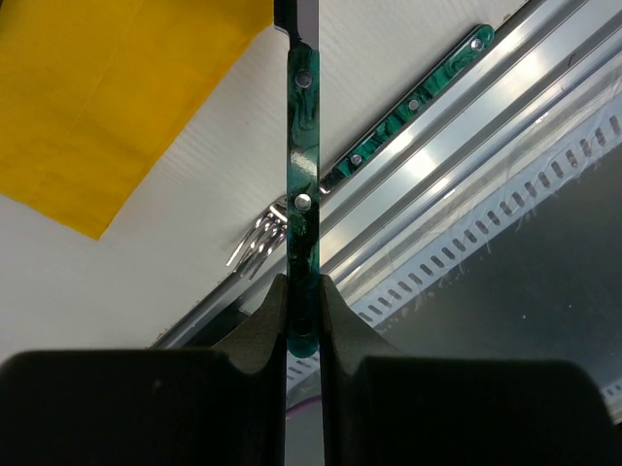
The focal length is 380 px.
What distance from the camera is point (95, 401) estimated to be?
0.103 feet

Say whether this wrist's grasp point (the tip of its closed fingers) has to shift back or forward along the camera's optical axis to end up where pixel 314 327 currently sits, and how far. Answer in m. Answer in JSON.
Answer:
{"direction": "back", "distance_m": 0.019}

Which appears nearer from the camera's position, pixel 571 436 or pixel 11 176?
pixel 571 436

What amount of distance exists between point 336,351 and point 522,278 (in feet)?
1.04

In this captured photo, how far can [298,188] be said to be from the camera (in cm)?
12.4

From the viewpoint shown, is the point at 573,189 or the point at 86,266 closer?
the point at 86,266

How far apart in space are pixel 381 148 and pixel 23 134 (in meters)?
0.20

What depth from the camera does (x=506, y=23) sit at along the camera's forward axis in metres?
0.22

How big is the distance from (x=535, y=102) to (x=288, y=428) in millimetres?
256

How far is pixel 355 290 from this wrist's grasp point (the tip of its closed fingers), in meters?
0.17

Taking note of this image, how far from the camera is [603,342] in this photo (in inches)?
16.06

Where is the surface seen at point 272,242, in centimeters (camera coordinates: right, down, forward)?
(-2.8, 0.5, 27.1)

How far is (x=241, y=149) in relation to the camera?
232 mm

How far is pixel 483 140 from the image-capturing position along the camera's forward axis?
0.26 metres

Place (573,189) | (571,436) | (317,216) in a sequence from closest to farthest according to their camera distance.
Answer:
(571,436) → (317,216) → (573,189)

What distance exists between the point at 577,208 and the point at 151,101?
1.039 feet

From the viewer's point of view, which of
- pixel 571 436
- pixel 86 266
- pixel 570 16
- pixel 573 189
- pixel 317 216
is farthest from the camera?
pixel 573 189

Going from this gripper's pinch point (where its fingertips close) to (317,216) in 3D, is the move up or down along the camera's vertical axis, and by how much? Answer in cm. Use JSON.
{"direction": "up", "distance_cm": 2.4}

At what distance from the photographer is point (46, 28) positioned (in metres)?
0.18

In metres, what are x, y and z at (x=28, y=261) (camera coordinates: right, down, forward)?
(-0.188, 0.018, 0.251)

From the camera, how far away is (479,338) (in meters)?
0.37

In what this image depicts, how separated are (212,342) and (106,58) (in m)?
0.21

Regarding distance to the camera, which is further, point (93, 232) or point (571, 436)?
point (93, 232)

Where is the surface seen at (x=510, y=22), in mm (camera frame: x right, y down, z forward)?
(114, -122, 216)

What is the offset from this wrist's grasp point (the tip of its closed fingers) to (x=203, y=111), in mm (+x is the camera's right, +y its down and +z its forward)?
(-58, -88, 66)

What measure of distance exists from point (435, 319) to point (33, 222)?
0.32 metres

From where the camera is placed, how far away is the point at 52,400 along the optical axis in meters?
0.03
